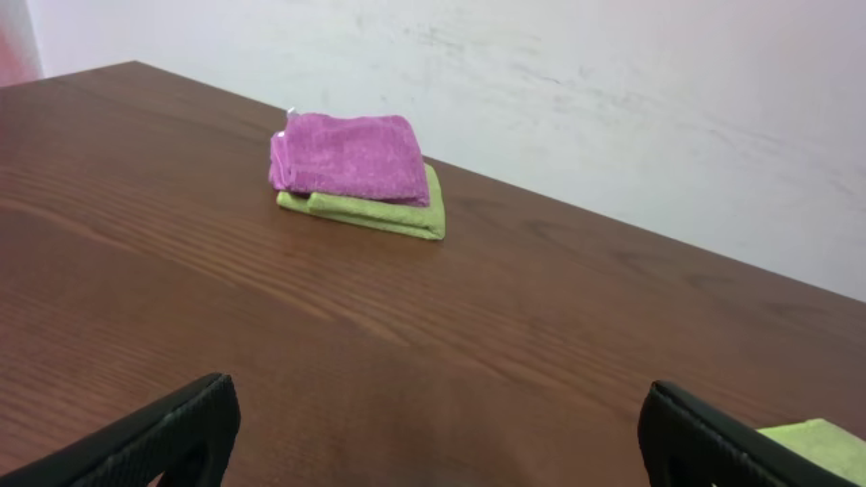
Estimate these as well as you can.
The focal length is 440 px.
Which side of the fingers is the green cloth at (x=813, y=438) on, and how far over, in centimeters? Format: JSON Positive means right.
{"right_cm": 30.8}
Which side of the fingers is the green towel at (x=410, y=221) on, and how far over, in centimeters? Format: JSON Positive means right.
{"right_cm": -2.6}
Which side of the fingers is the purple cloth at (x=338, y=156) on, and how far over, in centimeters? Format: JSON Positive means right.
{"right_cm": -9.8}
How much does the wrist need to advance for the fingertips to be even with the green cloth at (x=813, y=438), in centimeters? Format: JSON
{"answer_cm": 17.8}
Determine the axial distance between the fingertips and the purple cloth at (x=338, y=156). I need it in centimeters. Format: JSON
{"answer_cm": 36.3}
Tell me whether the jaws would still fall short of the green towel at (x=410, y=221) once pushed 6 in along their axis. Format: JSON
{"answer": true}
